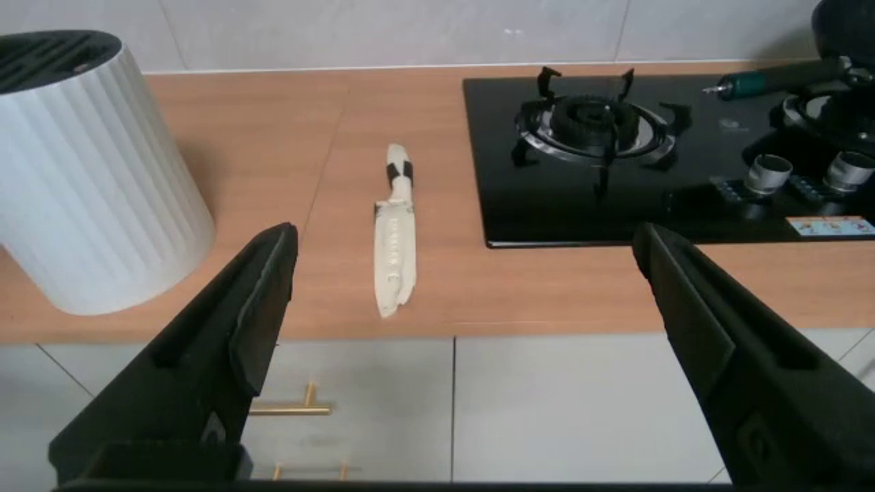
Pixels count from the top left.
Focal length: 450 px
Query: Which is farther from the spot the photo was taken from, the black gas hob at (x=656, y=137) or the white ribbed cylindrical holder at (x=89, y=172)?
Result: the black gas hob
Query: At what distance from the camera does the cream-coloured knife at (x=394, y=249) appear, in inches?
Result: roughly 17.3 in
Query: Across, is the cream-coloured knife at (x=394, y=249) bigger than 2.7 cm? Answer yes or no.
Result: yes
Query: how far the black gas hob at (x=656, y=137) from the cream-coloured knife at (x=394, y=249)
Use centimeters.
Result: roughly 40.8 cm
